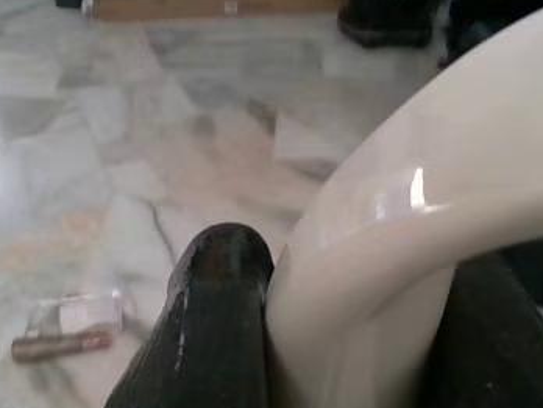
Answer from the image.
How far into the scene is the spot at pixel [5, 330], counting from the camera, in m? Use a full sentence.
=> The estimated depth of the spot at pixel [5, 330] from the camera is 1.050 meters.
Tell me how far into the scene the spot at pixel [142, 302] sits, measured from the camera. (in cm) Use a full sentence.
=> The estimated depth of the spot at pixel [142, 302] from the camera is 111.4 centimeters.
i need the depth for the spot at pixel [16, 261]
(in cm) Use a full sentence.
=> The spot at pixel [16, 261] appears at a camera distance of 119.4 centimeters.
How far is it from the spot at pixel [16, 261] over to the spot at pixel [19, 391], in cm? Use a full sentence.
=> Measured point to point, the spot at pixel [16, 261] and the spot at pixel [19, 391] are 32.0 centimeters apart.
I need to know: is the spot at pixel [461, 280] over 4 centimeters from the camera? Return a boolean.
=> True
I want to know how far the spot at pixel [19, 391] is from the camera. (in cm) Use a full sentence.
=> The spot at pixel [19, 391] sits 95.1 centimeters from the camera.
